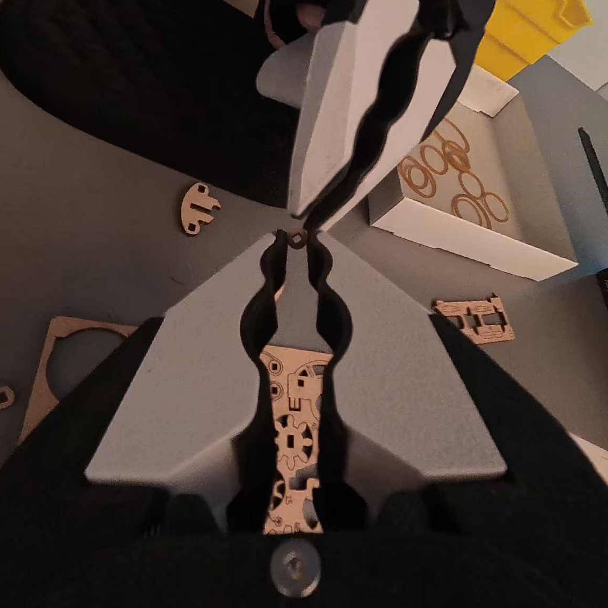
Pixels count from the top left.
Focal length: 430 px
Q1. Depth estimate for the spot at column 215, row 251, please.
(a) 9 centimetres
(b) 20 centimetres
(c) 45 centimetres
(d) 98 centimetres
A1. b

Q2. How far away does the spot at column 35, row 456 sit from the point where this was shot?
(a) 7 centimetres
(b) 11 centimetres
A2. a

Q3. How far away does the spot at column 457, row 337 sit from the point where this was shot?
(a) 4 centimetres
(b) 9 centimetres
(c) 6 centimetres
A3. b

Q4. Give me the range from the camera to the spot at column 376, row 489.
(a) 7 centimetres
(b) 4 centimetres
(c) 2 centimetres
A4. a

